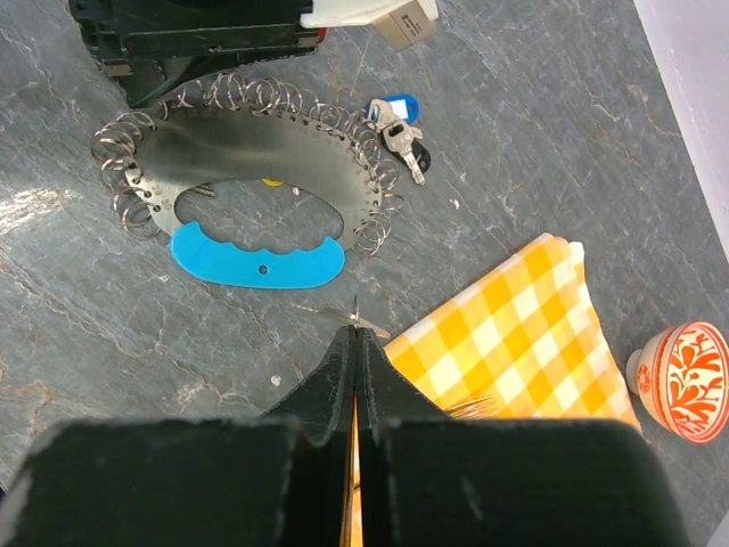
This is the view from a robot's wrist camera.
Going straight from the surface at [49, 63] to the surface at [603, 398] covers 51 cm.
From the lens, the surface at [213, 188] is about 29 cm away.
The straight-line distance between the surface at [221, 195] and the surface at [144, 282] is 7 cm.
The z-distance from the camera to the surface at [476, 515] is 3 cm.
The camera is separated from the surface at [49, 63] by 25 cm.
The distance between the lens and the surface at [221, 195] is 29 cm.
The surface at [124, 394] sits 26 cm from the camera.
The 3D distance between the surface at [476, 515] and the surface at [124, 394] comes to 28 cm.
